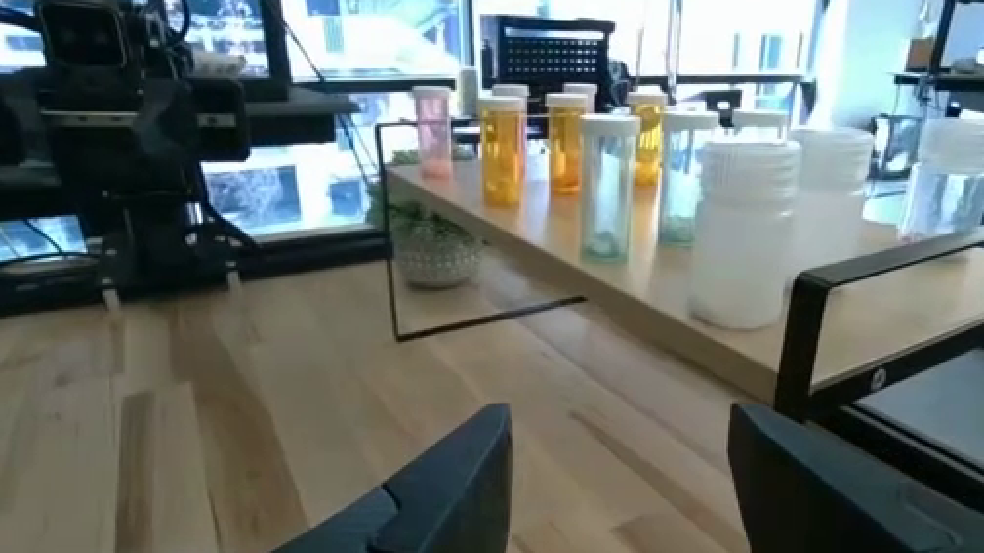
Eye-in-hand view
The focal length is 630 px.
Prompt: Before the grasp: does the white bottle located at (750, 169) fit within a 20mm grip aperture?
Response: no

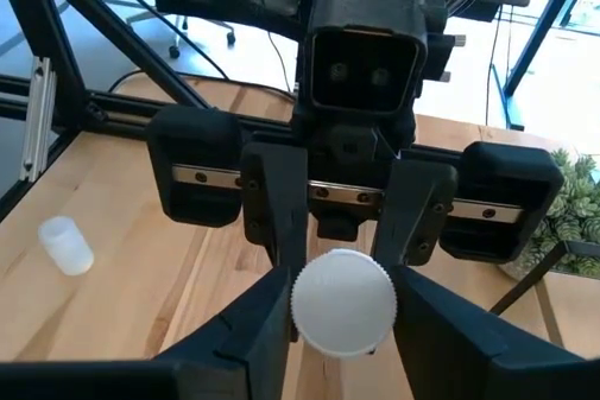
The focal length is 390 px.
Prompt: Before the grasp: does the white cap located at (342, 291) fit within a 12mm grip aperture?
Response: no

